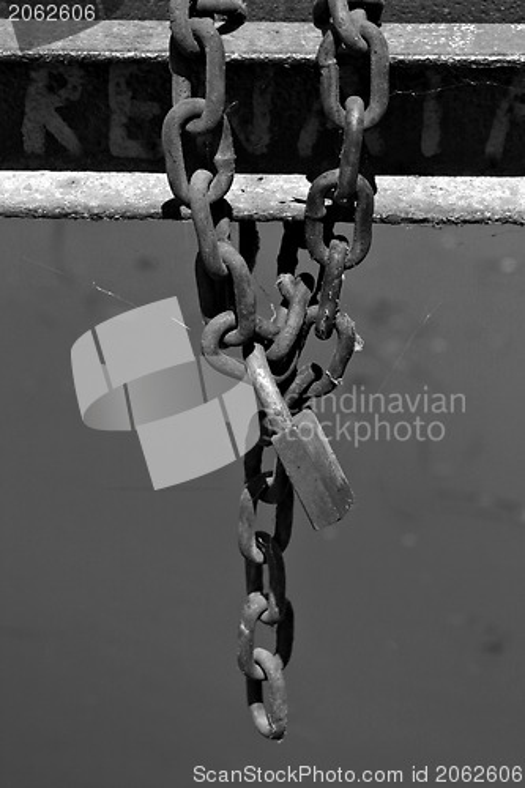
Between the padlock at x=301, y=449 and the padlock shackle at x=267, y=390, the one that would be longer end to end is the padlock.
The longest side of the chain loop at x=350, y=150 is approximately 4.2 centimetres.
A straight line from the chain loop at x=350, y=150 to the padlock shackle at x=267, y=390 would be 10.2 centimetres long.
